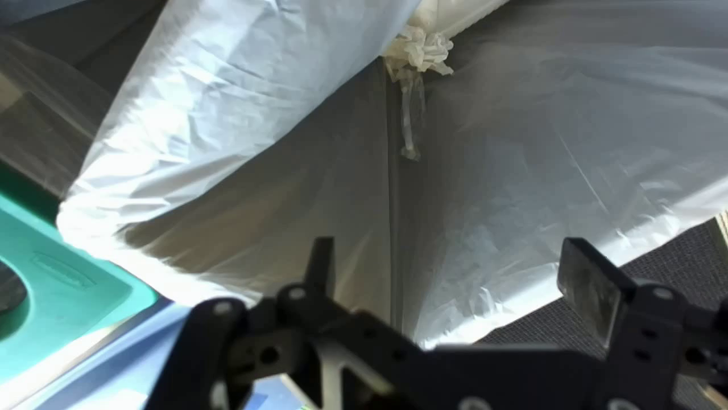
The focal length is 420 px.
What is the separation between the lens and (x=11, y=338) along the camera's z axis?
0.445 meters

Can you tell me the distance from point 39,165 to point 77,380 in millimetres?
352

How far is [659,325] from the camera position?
94 millimetres

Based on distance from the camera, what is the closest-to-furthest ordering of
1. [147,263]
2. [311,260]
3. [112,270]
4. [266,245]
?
[311,260]
[147,263]
[266,245]
[112,270]

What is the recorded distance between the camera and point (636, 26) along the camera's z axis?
356 mm

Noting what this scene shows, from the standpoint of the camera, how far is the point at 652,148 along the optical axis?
0.283m

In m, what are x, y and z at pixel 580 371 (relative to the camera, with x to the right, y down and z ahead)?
(0.045, 0.035, 0.088)

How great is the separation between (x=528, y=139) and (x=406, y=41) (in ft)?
0.600

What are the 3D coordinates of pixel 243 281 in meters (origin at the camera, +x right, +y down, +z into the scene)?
(-0.088, 0.052, 0.294)

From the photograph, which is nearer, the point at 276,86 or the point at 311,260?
the point at 311,260

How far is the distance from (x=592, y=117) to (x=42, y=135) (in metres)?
0.477

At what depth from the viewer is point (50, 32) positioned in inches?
20.15

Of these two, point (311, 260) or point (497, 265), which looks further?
point (497, 265)

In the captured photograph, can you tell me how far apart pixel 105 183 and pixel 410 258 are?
0.250m

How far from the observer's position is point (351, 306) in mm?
343

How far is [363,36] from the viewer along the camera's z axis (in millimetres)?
217

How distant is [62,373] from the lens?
0.559 meters

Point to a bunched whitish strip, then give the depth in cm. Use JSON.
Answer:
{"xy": [417, 51], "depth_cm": 44.9}
